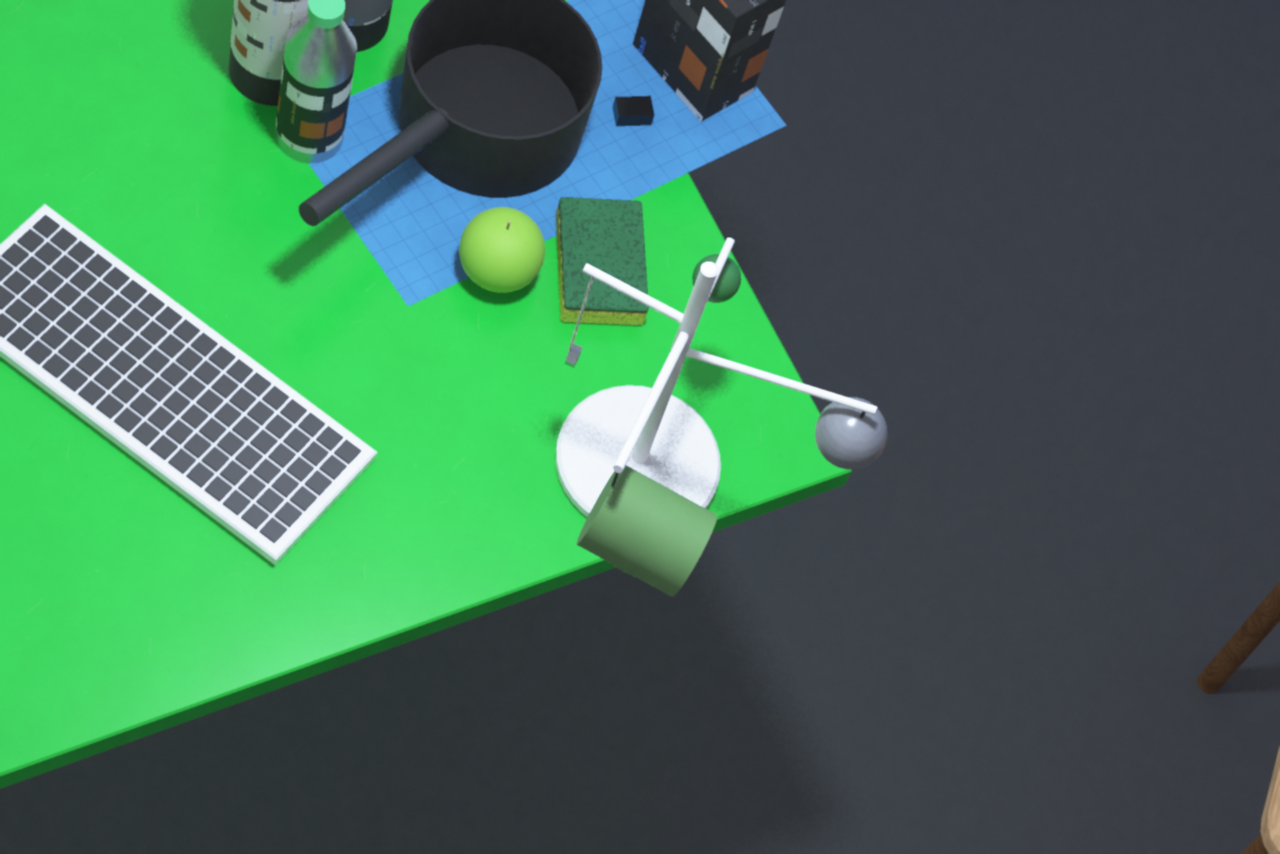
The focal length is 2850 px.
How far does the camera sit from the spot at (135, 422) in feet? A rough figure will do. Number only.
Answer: 8
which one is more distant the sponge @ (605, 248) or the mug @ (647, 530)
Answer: sponge
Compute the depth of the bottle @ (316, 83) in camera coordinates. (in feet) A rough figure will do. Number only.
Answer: 8
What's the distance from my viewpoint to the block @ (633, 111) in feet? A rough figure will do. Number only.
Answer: 8
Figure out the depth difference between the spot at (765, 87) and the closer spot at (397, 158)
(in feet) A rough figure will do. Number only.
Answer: 4
